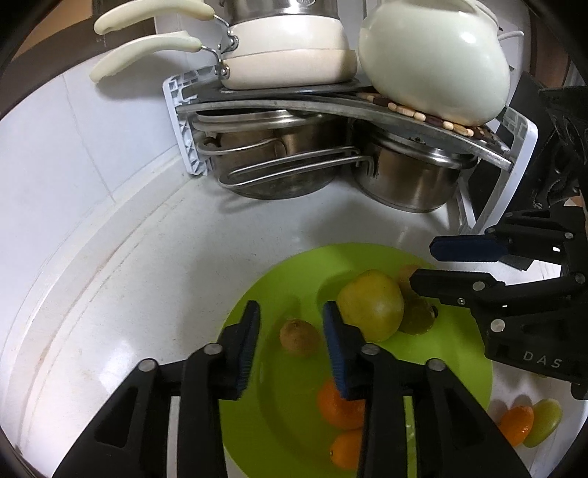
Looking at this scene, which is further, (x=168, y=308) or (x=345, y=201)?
(x=345, y=201)

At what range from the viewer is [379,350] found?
0.076m

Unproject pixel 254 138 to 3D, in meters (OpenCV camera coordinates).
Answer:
(-0.036, -0.109, 0.204)

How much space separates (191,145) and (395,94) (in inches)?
10.67

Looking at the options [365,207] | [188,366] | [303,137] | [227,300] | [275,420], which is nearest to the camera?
[188,366]

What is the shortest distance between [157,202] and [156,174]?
0.041 meters

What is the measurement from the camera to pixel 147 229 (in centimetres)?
26.2

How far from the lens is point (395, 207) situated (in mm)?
260

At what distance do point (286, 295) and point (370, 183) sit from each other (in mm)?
175

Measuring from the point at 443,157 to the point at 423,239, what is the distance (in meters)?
0.096

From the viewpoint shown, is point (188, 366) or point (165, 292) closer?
point (188, 366)

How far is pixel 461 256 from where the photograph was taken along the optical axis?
123 millimetres

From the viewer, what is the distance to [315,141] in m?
0.223

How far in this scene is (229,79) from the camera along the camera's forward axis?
19.4 centimetres

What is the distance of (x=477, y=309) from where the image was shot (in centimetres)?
7.5

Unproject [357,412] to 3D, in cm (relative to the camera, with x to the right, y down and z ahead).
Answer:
(3.7, 9.3, 10.0)

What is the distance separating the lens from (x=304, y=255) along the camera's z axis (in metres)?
0.196

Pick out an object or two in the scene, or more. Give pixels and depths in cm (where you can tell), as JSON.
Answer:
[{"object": "large yellow-green apple", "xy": [371, 309], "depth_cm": 13.4}, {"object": "pale green fruit", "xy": [545, 423]}, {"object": "pale bowl", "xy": [436, 58]}, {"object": "white counter", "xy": [110, 286], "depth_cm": 20.3}, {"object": "brown kiwi", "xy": [300, 336], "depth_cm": 14.4}, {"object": "rack", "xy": [368, 106], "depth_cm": 16.0}]
